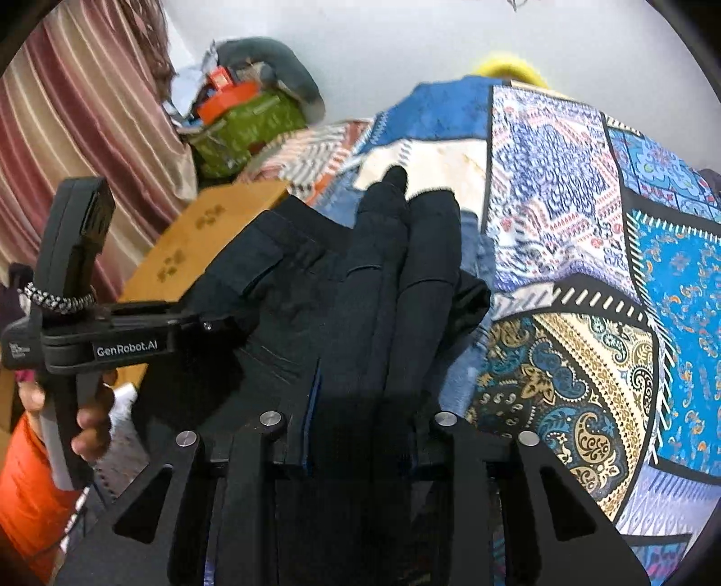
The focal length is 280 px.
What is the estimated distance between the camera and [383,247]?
0.136m

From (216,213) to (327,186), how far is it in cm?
28.4

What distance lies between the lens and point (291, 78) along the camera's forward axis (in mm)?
952

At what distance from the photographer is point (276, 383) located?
16.4 cm

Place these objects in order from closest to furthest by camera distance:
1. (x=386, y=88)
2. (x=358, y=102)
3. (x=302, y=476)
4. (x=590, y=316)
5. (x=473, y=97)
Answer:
(x=302, y=476) → (x=590, y=316) → (x=473, y=97) → (x=386, y=88) → (x=358, y=102)

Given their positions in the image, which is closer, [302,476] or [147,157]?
[302,476]

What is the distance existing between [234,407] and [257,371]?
0.105ft

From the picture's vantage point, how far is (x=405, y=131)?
331 millimetres

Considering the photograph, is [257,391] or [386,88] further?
[386,88]

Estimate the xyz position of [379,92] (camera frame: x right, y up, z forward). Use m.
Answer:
(0.115, 0.921, 0.987)

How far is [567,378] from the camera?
10.7cm

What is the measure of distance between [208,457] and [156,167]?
4.985 ft

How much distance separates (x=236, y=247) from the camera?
18.6cm

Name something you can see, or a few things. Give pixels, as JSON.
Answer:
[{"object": "orange sleeve", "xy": [27, 496]}]

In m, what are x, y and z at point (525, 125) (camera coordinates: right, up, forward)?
(0.212, 0.213, 0.243)

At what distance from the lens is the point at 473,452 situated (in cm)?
6.0

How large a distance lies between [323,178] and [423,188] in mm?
378

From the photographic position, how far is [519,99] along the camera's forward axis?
258 mm
